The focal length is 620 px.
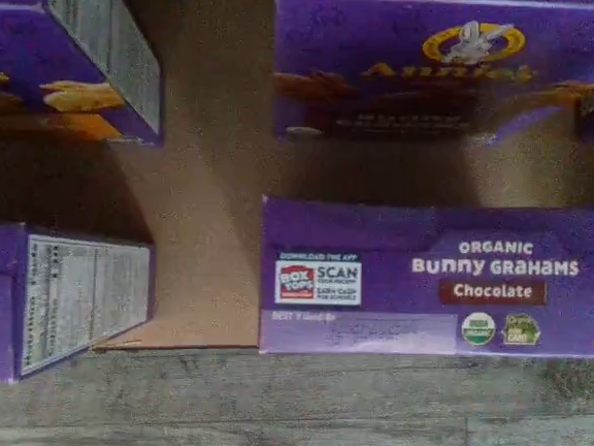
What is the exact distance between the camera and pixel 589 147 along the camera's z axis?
15.39 inches

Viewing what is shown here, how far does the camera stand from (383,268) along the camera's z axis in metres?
0.178

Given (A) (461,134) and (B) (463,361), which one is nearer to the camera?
(A) (461,134)

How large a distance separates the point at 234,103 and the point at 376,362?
20.9 centimetres

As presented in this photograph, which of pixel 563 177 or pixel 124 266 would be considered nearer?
pixel 124 266

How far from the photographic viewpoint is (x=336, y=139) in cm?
38.1

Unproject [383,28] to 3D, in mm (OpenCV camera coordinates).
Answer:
(28, -64, 208)

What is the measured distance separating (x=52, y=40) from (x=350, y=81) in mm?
115

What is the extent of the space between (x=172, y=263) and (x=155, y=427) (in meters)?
0.136

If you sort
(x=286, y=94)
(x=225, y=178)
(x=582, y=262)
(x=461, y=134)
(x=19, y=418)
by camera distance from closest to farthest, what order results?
(x=582, y=262)
(x=286, y=94)
(x=461, y=134)
(x=225, y=178)
(x=19, y=418)

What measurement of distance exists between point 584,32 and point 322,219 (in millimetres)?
110

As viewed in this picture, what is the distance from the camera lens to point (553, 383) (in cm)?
45.1

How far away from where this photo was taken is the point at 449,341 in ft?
0.588

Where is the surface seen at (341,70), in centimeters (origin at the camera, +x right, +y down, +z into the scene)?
(1.8, -6.0, 24.9)

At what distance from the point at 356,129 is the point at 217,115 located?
92mm

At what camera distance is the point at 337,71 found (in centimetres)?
24.9

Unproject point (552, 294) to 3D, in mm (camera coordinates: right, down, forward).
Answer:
(73, 21, 179)

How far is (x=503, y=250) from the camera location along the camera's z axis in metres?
0.178

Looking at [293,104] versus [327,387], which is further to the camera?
[327,387]

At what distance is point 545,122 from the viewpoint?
39.2 centimetres

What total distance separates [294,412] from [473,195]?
0.647 ft

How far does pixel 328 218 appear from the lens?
0.180m

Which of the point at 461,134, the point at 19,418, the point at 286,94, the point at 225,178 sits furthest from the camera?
the point at 19,418
